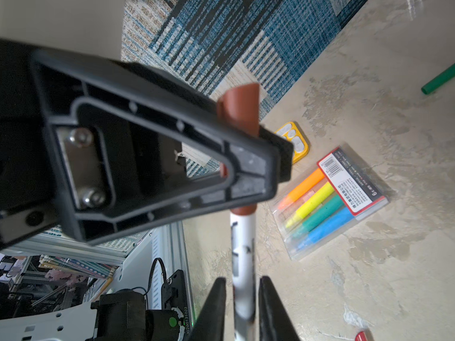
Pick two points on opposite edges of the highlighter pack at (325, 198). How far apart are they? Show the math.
Real span ≈ 13.4 cm
Edge pixels: (279, 230), (364, 173)
Span in pixels = sqrt((364 - 279)^2 + (230 - 173)^2) = 102 px
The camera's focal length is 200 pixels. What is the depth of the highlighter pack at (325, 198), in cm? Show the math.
Distance = focal length * real span / span in pixels = 200 * 13.4 / 102 = 26.3 cm
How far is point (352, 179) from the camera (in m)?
0.258
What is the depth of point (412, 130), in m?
0.251
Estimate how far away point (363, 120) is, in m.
0.299
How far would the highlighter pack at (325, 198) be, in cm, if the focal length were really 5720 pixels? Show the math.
Distance = focal length * real span / span in pixels = 5720 * 13.4 / 102 = 751.5 cm
